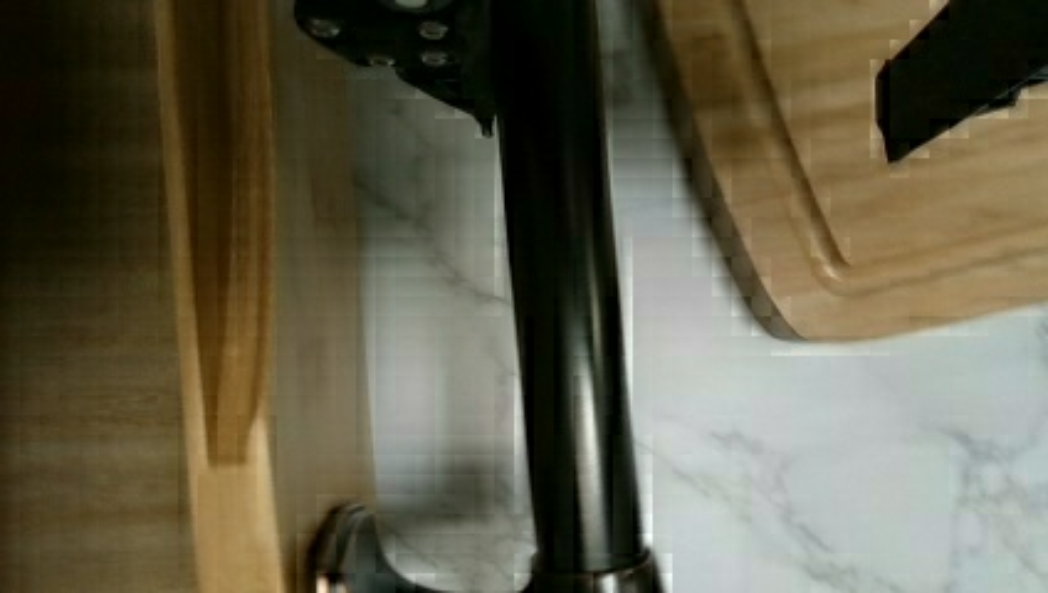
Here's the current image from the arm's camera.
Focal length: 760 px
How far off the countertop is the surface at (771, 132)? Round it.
2 cm
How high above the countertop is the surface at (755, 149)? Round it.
2 cm
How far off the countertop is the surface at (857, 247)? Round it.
2 cm
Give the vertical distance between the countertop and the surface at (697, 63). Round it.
2 cm
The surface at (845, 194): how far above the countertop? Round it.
2 cm
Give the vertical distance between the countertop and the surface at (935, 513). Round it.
0 cm
